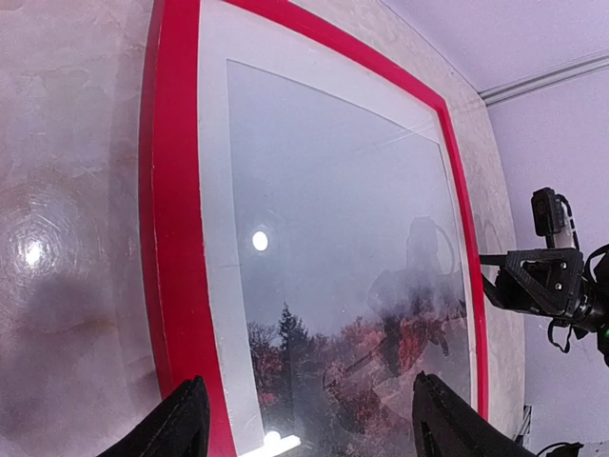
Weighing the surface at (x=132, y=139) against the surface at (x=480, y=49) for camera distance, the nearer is the surface at (x=132, y=139).
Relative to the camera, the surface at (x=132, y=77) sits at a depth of 0.135 m.
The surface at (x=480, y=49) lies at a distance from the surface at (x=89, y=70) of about 0.631 m.
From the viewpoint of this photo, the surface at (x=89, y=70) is 0.120 m away.
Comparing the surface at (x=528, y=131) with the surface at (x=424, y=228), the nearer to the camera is the surface at (x=424, y=228).
